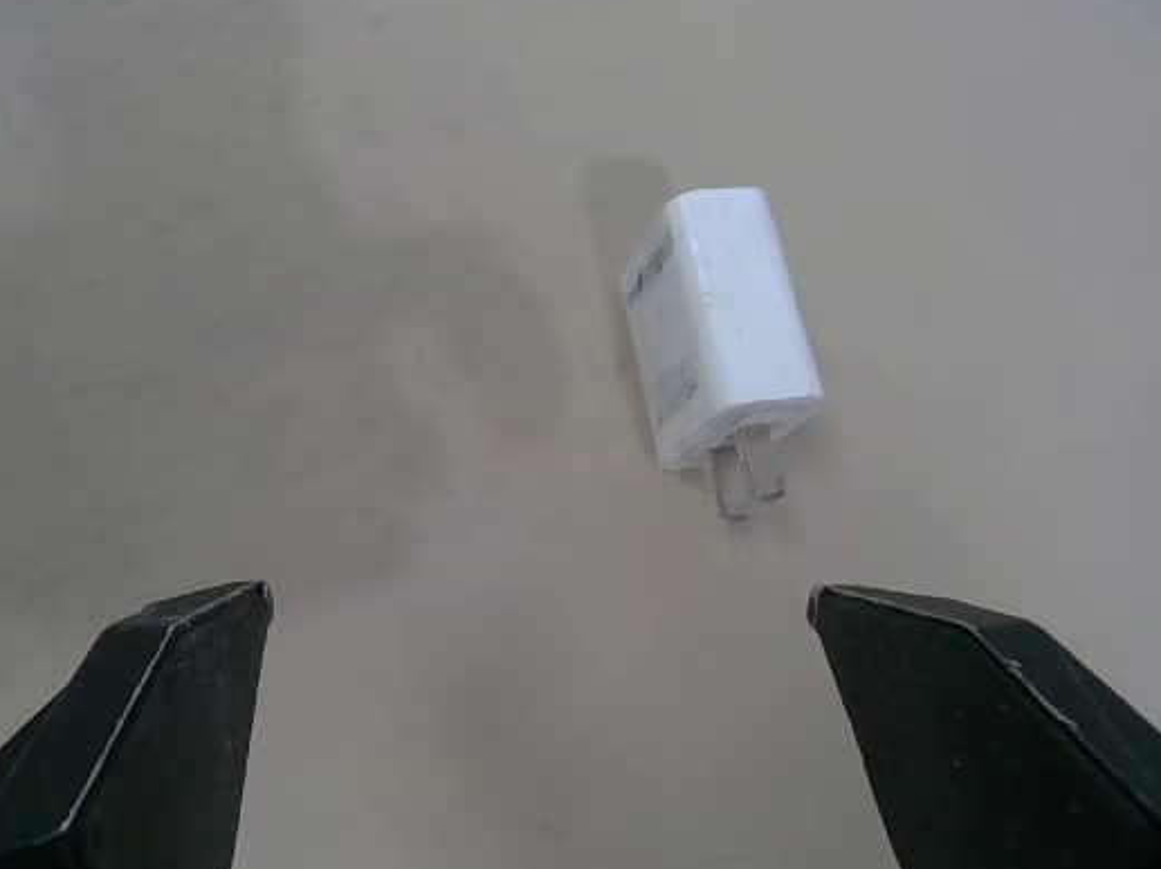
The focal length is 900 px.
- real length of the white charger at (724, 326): 6.5cm
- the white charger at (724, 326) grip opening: 3.5cm
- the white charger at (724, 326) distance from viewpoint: 16.4cm
